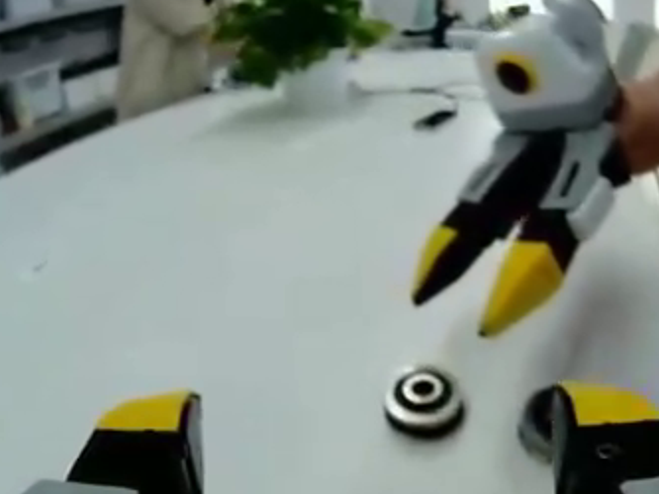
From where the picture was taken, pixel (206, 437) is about 216 mm away.
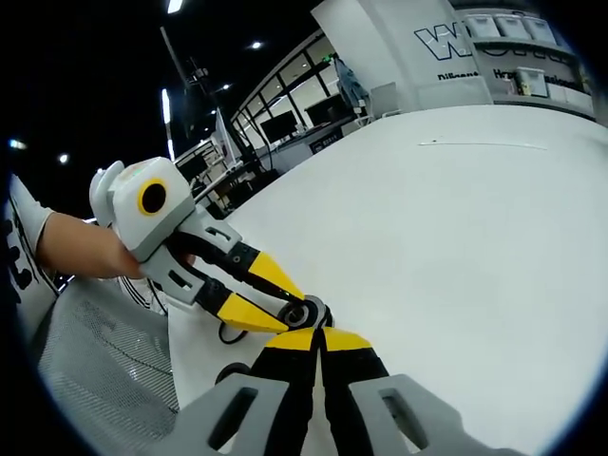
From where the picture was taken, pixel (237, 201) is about 3003 mm away.
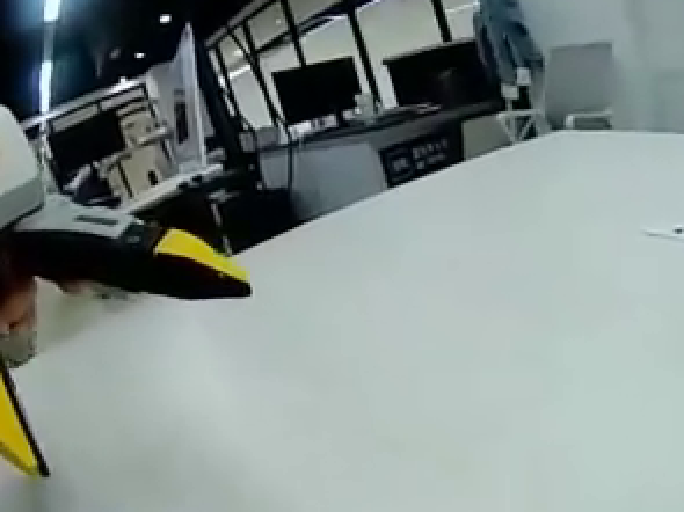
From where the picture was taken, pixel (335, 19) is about 3959 mm away.
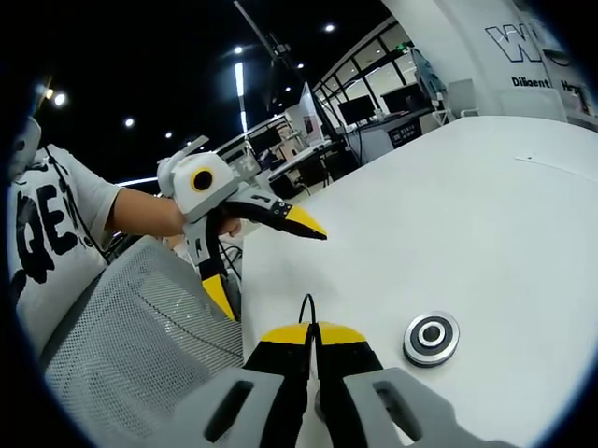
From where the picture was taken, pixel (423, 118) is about 1638 mm away.
